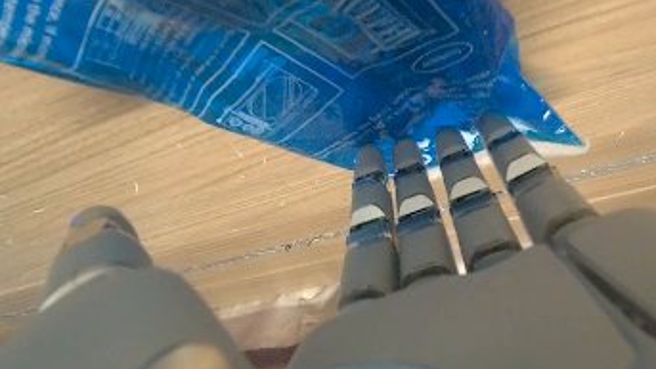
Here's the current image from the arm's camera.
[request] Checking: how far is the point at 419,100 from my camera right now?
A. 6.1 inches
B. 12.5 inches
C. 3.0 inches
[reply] A.
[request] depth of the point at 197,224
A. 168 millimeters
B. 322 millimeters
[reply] B.
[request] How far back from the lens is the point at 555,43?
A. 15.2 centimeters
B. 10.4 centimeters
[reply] A.
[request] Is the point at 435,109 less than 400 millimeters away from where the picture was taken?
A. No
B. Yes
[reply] B.
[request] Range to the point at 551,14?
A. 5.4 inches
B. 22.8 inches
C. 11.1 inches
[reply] A.
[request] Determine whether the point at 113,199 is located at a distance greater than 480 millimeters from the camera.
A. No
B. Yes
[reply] A.
